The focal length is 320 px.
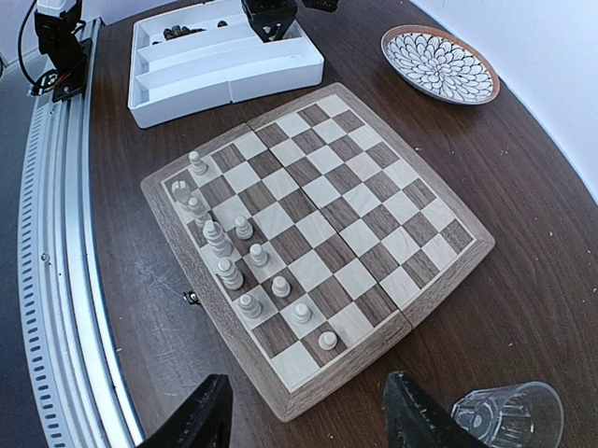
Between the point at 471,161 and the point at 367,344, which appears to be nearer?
the point at 367,344

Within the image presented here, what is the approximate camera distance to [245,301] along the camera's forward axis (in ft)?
0.856

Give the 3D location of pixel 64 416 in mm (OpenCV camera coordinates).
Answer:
(-251, 205, 222)

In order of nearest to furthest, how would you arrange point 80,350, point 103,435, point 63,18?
point 103,435 → point 80,350 → point 63,18

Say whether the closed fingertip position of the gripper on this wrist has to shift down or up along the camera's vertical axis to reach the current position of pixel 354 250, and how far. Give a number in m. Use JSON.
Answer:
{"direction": "up", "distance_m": 0.027}

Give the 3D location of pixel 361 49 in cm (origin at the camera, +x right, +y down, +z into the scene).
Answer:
(9.7, -29.1, 47.8)

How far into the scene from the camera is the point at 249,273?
0.283 metres

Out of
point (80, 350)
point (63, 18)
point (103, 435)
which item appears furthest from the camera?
point (63, 18)

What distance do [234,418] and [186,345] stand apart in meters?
0.082

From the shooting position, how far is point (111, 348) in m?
0.264

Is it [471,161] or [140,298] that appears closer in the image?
[140,298]

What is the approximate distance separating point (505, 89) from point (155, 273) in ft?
2.064

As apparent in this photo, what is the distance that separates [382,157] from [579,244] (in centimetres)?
32.9

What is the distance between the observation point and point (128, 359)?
261 mm

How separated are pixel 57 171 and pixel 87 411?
31.7cm

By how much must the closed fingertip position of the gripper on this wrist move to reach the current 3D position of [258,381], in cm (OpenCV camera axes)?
(-4.0, 7.9, 15.0)

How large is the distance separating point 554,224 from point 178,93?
1.763 feet

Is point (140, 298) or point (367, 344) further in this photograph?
point (140, 298)

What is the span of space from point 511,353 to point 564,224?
21.8cm

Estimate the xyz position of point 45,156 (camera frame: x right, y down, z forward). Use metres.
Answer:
(-0.390, -0.099, 0.361)

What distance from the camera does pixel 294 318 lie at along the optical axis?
26.4cm

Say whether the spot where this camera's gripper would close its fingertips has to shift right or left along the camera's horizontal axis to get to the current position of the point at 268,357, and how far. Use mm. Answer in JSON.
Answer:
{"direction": "left", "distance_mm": 31}

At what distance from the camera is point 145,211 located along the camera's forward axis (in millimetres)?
332

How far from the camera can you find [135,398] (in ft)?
0.805

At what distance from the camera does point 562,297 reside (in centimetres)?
30.5

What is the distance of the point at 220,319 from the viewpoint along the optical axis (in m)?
0.264

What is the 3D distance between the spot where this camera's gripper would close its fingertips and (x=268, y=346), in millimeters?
174
